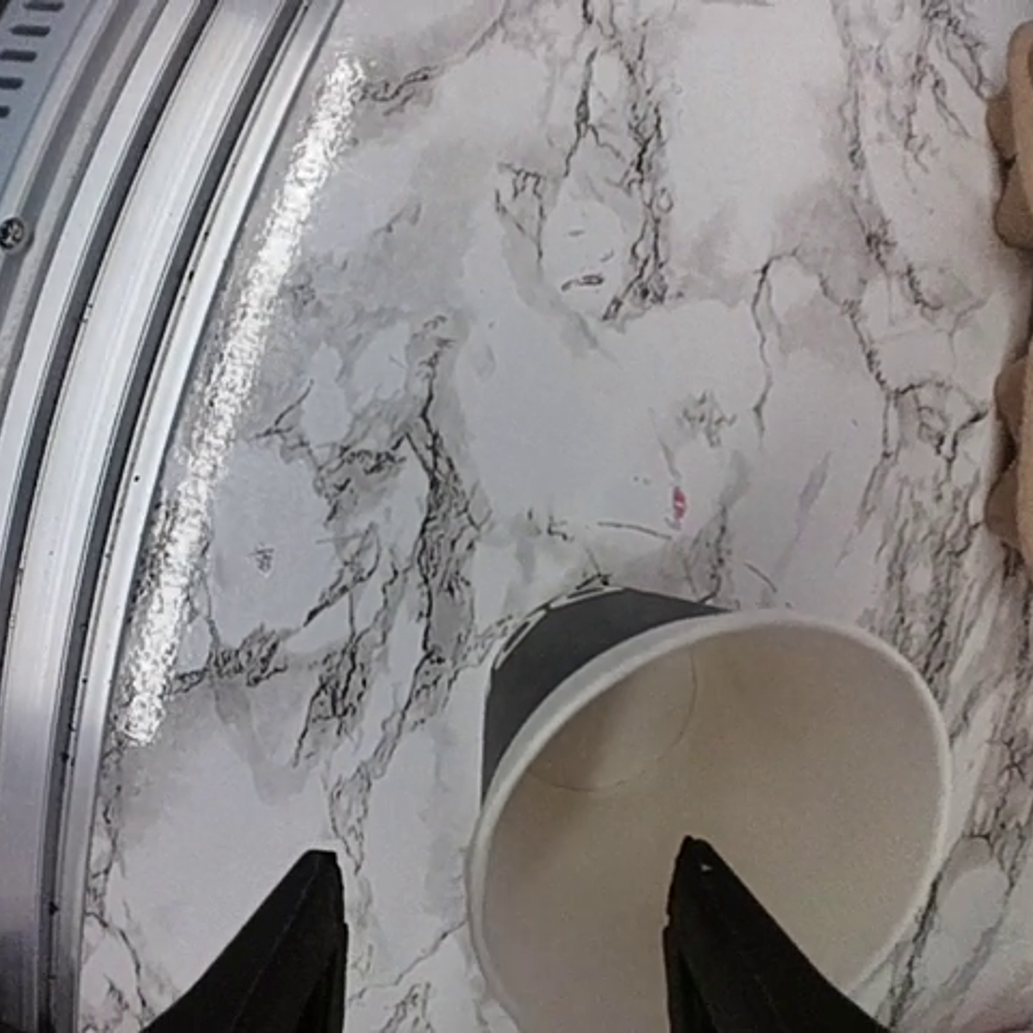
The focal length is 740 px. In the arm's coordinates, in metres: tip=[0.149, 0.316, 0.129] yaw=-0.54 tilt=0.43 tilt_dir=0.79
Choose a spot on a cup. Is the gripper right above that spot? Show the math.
Cup: pixel (648, 732)
Going straight down, the gripper lands at: (503, 870)
Gap right in the picture ≈ 0.057 m
Gap up in the picture ≈ -0.019 m (measured parallel to the ground, though from here the point appears above the landing spot)
Picture right, in the arm's axes = (cos(yaw), sin(yaw)) = (cos(-0.54), sin(-0.54)) = (0.858, -0.514)
Picture up, in the arm's axes = (-sin(yaw), cos(yaw)) = (0.514, 0.858)
Move = gap right × picture right + gap up × picture up = 0.057 × (0.858, -0.514) + (-0.019) × (0.514, 0.858) = (0.039, -0.046) m
Target = tip + move = (0.149, 0.316) + (0.039, -0.046) = (0.188, 0.270) m
Distance to move = √(0.039² + (-0.046)²) = 0.060 m
Lined up (within 0.02 m)? 0.060 ≥ 0.02, so no
